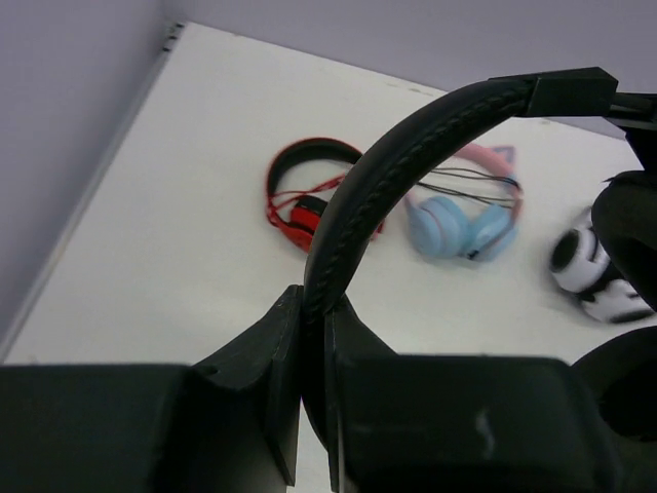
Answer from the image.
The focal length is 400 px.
**Question:** To pick up the ear cup @ <438, 225>, how wide is it across? Give it in cm. Return JSON.
**Answer:** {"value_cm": 8}

**Question:** Which sits closer to the camera, the ear cup @ <438, 225> or the all-black headphones @ <479, 107>, in this frame? Return JSON.
**Answer:** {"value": "all-black headphones"}

